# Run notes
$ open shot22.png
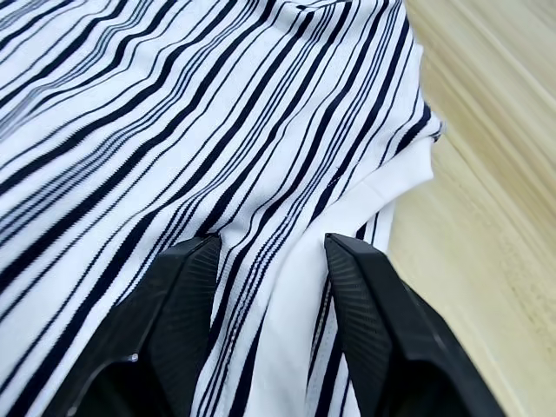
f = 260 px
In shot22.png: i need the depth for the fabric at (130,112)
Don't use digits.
four inches
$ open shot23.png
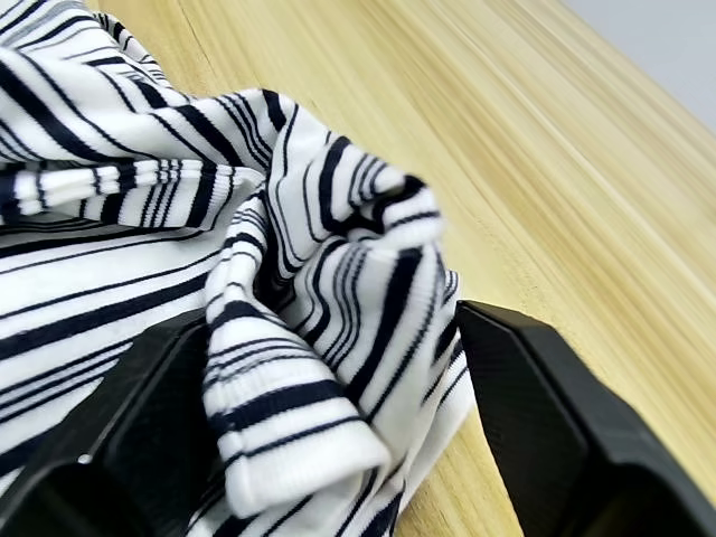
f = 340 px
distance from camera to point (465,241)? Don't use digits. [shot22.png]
five inches
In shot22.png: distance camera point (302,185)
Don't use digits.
four inches
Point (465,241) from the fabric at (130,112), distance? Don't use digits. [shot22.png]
six inches
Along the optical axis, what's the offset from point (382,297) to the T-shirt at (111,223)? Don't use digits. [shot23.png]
one inch
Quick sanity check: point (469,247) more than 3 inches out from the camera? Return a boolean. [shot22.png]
true
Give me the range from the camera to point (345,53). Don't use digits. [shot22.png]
six inches
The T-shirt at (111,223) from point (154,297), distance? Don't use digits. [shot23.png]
one inch
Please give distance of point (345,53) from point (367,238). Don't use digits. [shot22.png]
four inches
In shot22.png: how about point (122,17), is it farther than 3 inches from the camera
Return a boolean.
true
